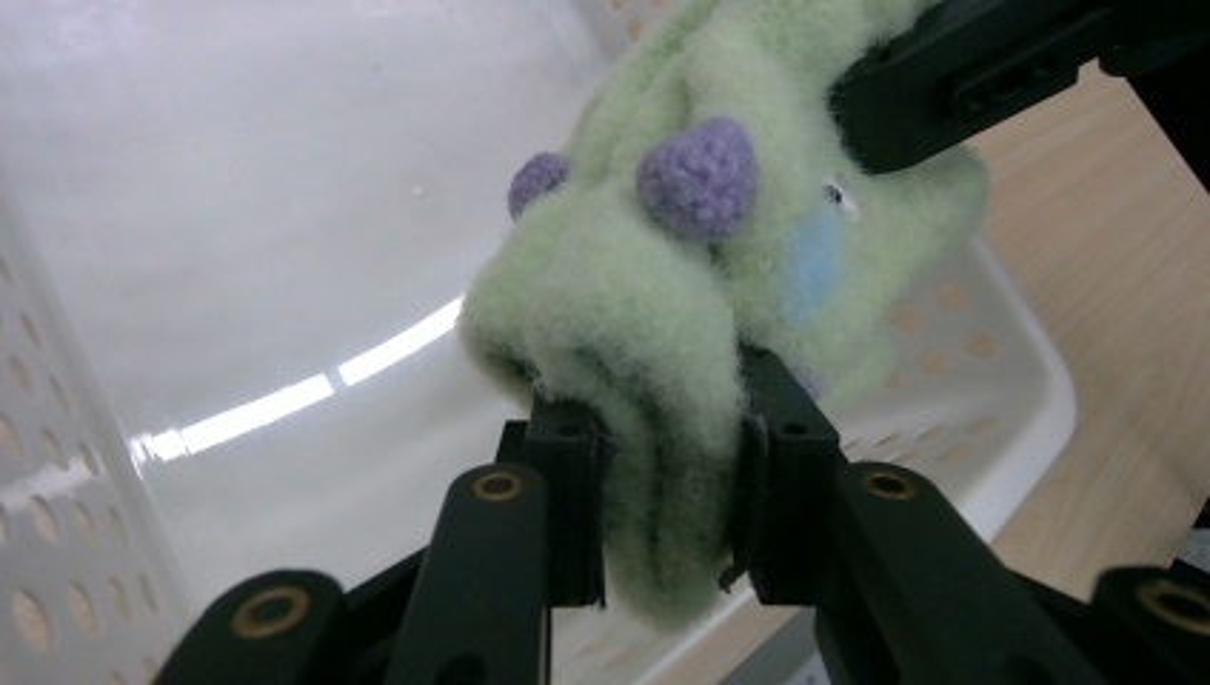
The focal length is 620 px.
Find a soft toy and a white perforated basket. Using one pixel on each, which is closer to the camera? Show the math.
Soft toy: pixel (712, 238), depth ≈ 8.6 cm
White perforated basket: pixel (263, 149), depth ≈ 18.3 cm
Comparison: 8.6 < 18.3
Answer: soft toy
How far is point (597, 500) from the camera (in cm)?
7.9
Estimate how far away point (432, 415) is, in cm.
17.9
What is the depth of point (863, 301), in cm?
10.2
